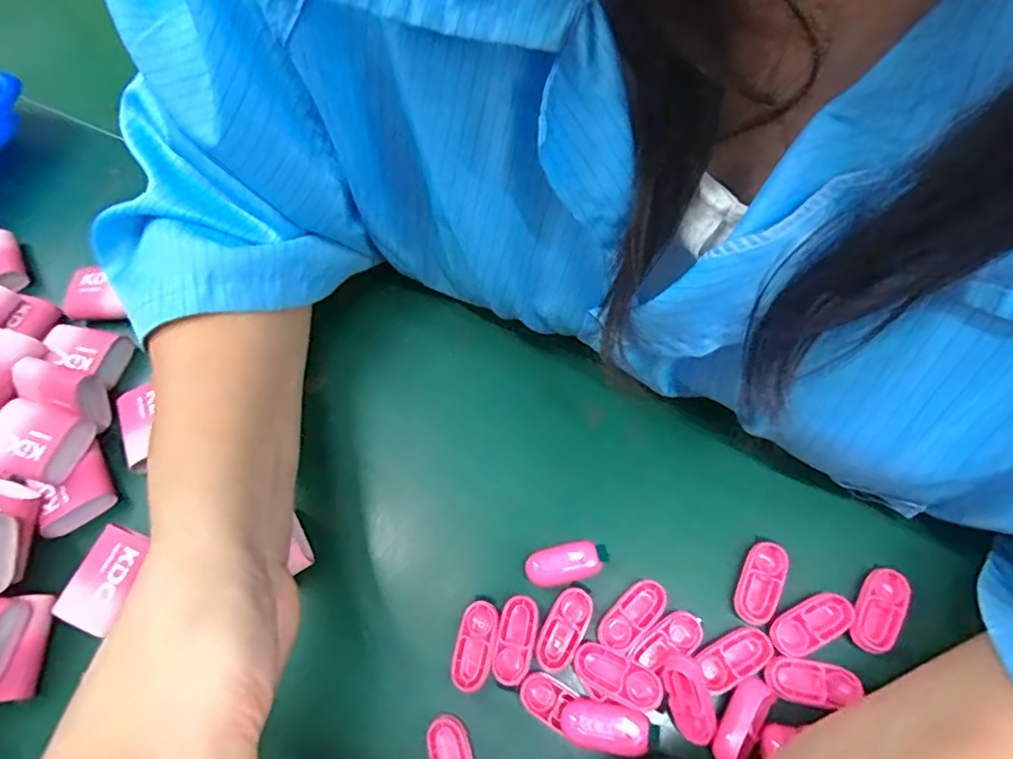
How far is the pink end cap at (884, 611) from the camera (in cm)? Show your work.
Edges: (894, 569), (866, 652)
Real size ≈ 3.6 cm
Apparent size = √((894 - 866)² + (652 - 569)²) = 88 px
Focal length ≈ 550 px
Depth = focal length × real size / apparent size = 550 × 3.6 / 88 = 22.5 cm
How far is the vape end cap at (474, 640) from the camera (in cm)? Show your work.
Edges: (482, 599), (465, 693)
Real size ≈ 4.0 cm
Apparent size = √((482 - 465)² + (693 - 599)²) = 96 px
Depth = focal length × real size / apparent size = 550 × 4.0 / 96 = 22.9 cm
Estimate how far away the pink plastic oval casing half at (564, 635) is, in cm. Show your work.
Edges: (583, 589), (543, 669)
Real size ≈ 3.8 cm
Apparent size = √((583 - 543)² + (669 - 589)²) = 89 px
Depth = focal length × real size / apparent size = 550 × 3.8 / 89 = 23.5 cm
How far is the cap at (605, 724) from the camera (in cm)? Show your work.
Edges: (559, 719), (649, 737)
Real size ≈ 3.5 cm
Apparent size = √((649 - 559)² + (737 - 719)²) = 92 px
Depth = focal length × real size / apparent size = 550 × 3.5 / 92 = 20.9 cm
